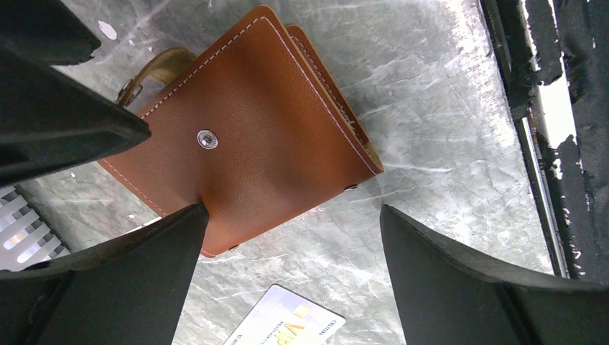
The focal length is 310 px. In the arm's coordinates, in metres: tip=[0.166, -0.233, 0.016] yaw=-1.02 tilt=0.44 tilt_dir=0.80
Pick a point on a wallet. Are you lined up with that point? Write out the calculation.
Wallet: at (258, 149)
Going straight down, the gripper lands at: (291, 210)
Offset right in the image ≈ -0.012 m
Offset up in the image ≈ 0.034 m
Image right, in the arm's axes = (cos(yaw), sin(yaw)) = (cos(-1.02), sin(-1.02)) = (0.523, -0.852)
Image up, in the arm's axes = (-sin(yaw), cos(yaw)) = (0.852, 0.523)
Move = offset right × image right + offset up × image up = -0.012 × (0.523, -0.852) + 0.034 × (0.852, 0.523) = (0.023, 0.028) m
Target = tip + move = (0.166, -0.233) + (0.023, 0.028) = (0.189, -0.205) m
Length of the move = √(0.023² + 0.028²) = 0.036 m
Lined up (within 0.02 m)? 0.036 ≥ 0.02, so no
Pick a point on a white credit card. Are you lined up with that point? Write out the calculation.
White credit card: at (286, 320)
Going straight down, the gripper lands at: (291, 210)
Offset right in the image ≈ -0.005 m
Offset up in the image ≈ -0.093 m
Image right, in the arm's axes = (cos(yaw), sin(yaw)) = (cos(-1.02), sin(-1.02)) = (0.523, -0.852)
Image up, in the arm's axes = (-sin(yaw), cos(yaw)) = (0.852, 0.523)
Move = offset right × image right + offset up × image up = -0.005 × (0.523, -0.852) + (-0.093) × (0.852, 0.523) = (-0.082, -0.044) m
Target = tip + move = (0.166, -0.233) + (-0.082, -0.044) = (0.084, -0.277) m
Length of the move = √((-0.082)² + (-0.044)²) = 0.093 m
Lined up (within 0.02 m)? 0.093 ≥ 0.02, so no
